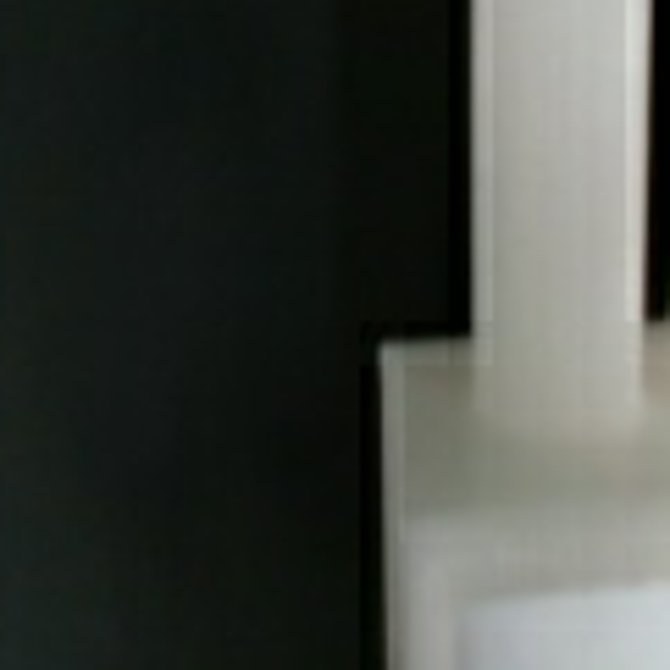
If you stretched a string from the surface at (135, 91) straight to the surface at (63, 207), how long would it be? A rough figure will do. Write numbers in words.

Eleven millimetres.

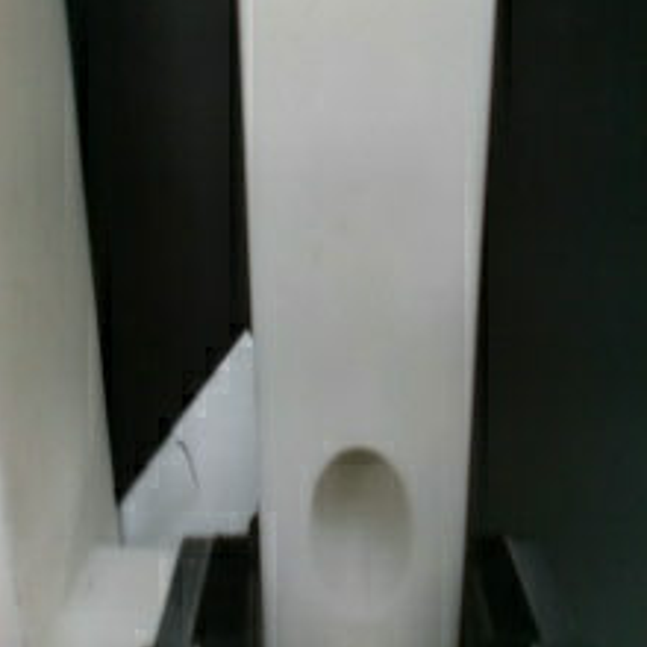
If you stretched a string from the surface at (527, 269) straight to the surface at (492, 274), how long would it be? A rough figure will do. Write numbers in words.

Seven millimetres.

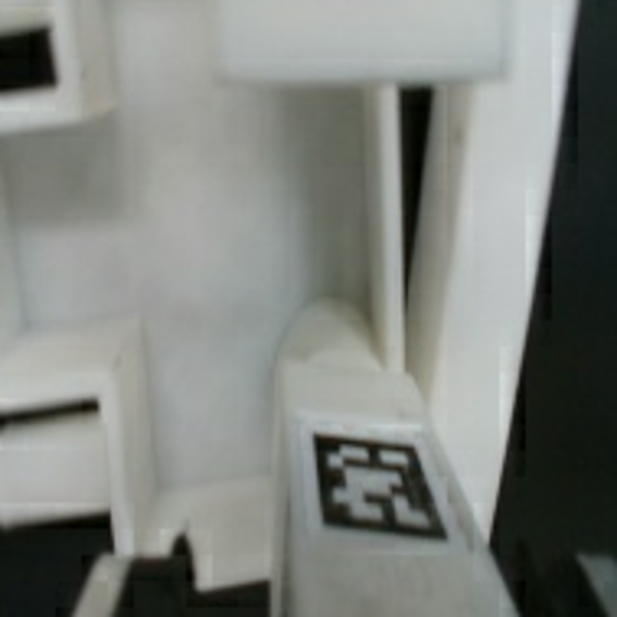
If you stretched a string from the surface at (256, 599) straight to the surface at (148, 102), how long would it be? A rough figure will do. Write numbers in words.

Eighty-eight millimetres.

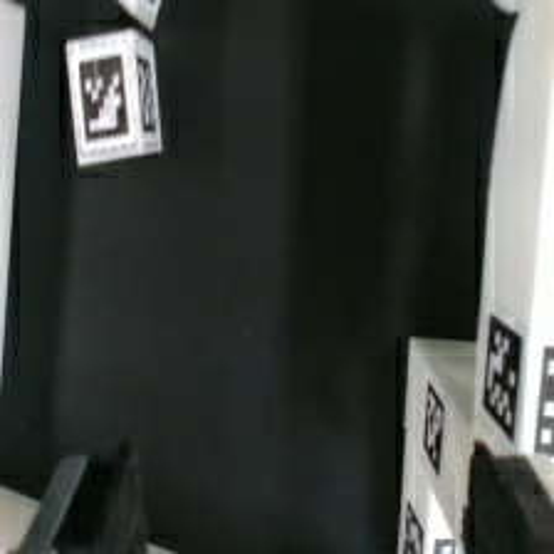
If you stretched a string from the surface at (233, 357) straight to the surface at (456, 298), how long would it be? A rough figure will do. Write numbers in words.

One hundred twenty-six millimetres.

